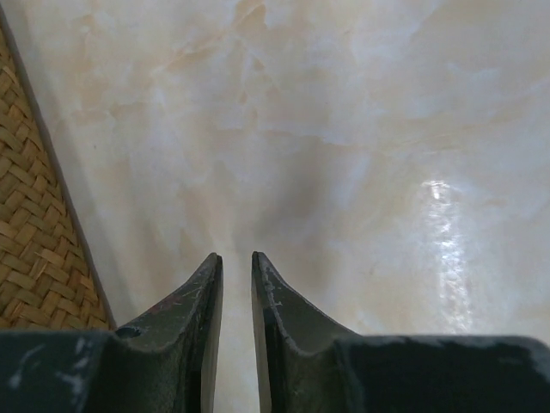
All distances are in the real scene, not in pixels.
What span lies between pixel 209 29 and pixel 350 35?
59mm

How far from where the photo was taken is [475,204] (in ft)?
0.484

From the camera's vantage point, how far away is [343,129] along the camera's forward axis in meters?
0.153

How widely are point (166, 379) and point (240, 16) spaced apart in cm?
14.8

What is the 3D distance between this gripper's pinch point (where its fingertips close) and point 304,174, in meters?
0.046

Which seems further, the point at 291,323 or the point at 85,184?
the point at 85,184

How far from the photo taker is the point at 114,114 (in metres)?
0.172

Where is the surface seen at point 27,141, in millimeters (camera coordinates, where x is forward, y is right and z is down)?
(164, -115, -30)

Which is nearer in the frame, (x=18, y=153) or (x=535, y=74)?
(x=535, y=74)

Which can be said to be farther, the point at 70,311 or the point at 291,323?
the point at 70,311

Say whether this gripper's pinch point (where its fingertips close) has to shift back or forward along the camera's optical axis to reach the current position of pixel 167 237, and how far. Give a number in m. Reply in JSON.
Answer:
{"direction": "forward", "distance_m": 0.028}

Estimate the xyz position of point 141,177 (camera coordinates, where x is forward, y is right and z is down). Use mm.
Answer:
(174, -64, -14)

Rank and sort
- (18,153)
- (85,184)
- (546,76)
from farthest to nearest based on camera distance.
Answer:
1. (85,184)
2. (18,153)
3. (546,76)

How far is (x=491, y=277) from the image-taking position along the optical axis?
0.492ft

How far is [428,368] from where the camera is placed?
0.033m

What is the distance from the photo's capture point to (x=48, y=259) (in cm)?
16.5

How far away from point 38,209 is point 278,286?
0.127 m

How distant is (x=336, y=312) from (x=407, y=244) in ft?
0.138

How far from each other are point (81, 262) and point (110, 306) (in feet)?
0.090

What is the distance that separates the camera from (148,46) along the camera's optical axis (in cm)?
16.4

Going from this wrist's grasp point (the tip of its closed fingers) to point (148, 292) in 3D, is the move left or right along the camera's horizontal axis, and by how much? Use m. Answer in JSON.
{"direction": "left", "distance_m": 0.048}

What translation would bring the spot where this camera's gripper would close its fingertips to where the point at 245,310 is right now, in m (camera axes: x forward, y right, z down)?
(0.025, 0.001, 0.027)

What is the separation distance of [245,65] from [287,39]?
0.020m

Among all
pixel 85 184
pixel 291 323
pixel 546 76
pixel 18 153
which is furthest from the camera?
pixel 85 184

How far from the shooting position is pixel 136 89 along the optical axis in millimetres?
168

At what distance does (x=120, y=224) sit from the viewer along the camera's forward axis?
0.589ft

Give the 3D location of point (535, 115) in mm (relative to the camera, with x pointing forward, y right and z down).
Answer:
(140, 93, -33)
